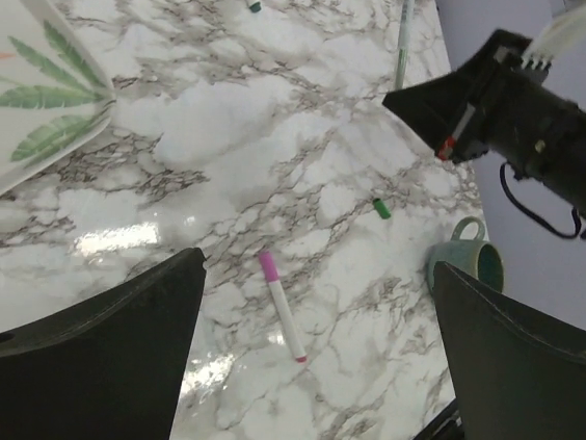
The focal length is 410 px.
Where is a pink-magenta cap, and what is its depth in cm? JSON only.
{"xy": [265, 257], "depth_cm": 41.6}
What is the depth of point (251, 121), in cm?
43.9
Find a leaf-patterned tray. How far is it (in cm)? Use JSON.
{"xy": [55, 91], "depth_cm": 30.9}
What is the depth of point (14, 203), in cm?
28.6
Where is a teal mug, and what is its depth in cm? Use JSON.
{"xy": [473, 256], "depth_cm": 56.4}
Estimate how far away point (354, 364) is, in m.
0.490
